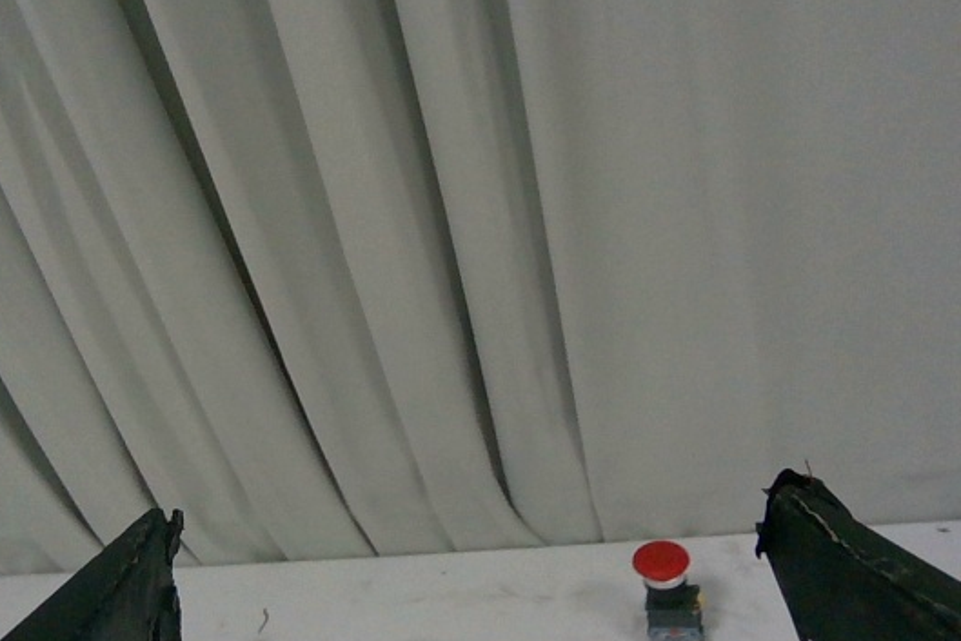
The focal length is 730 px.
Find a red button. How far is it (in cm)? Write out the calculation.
Position in the image: (660, 560)
Edges: (633, 562), (689, 562)
Apparent size = 689 - 633 = 56 px
True size: about 3.7 cm
Distance = focal length * true size / apparent size = 730 * 3.7 / 56 = 48.2 cm
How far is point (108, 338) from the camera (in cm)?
68.8
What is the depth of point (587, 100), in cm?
46.0
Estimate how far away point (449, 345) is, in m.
0.574
